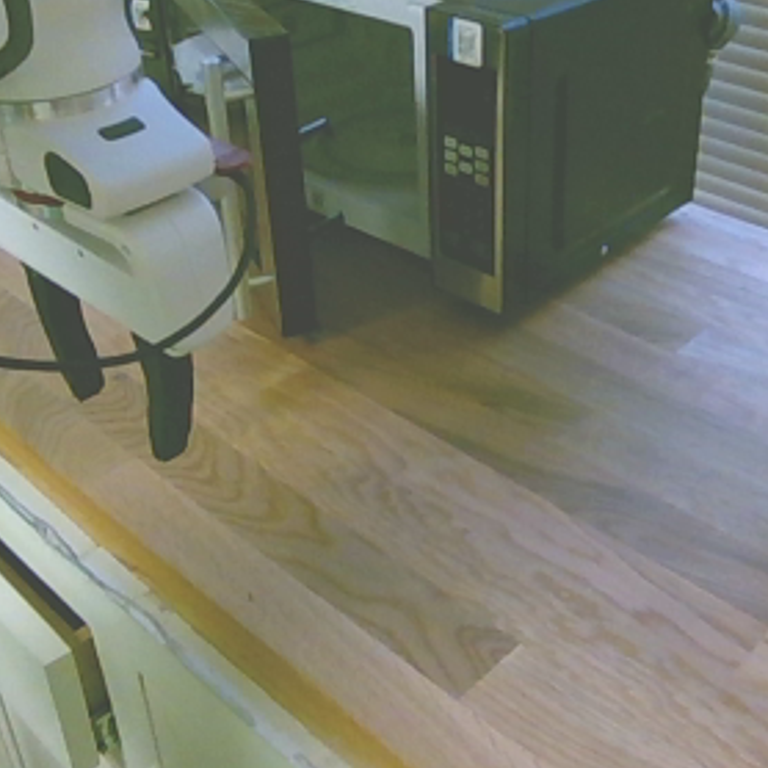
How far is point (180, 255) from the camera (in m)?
0.52
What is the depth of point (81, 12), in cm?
49.5
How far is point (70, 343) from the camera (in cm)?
64.8
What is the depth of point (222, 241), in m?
0.53
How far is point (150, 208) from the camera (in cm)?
51.3
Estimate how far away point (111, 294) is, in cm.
55.3
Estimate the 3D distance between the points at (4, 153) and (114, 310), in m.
0.09
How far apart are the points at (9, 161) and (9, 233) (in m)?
0.11
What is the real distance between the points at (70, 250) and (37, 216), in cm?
3.2
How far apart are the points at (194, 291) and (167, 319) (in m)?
0.02
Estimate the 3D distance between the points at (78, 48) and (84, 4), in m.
0.02
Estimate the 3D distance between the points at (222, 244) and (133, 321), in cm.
6.3
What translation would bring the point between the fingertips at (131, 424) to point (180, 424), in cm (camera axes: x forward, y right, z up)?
-3.8, 4.0, 0.5
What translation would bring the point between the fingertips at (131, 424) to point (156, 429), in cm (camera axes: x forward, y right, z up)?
-4.9, 3.0, 0.3
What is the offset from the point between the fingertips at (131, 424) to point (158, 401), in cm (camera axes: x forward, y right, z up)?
-6.2, 3.5, 1.9
